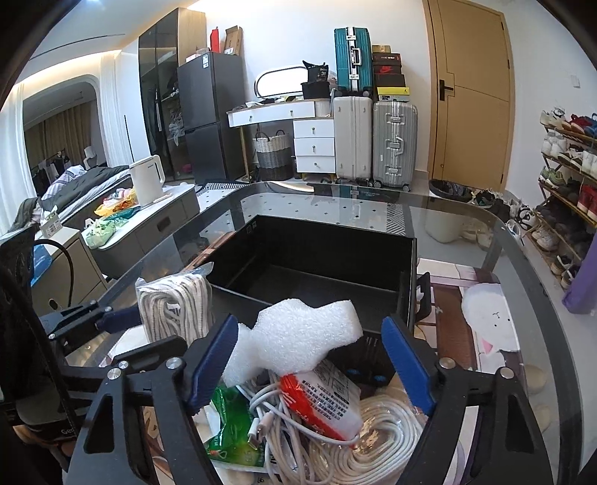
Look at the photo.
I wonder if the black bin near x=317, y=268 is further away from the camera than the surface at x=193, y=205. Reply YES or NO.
NO
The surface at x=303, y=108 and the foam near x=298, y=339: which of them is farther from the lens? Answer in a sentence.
The surface at x=303, y=108 is the farther one.
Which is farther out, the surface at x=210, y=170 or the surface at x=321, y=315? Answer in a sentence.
The farther one is the surface at x=210, y=170.
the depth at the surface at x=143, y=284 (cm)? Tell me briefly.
Close to 14.9 cm.
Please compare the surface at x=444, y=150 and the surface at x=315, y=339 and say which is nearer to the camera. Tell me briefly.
Going with the surface at x=315, y=339.
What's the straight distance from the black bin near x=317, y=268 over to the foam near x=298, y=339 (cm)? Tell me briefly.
approx 16.2 cm
